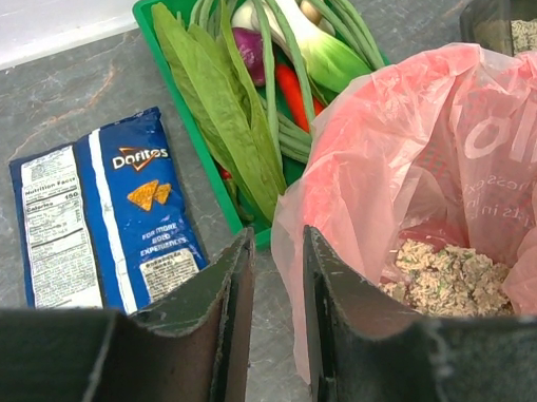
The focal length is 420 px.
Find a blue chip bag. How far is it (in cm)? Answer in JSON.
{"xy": [107, 236], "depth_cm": 41.0}
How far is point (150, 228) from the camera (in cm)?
40.7
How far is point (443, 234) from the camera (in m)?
0.43
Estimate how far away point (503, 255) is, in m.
0.40
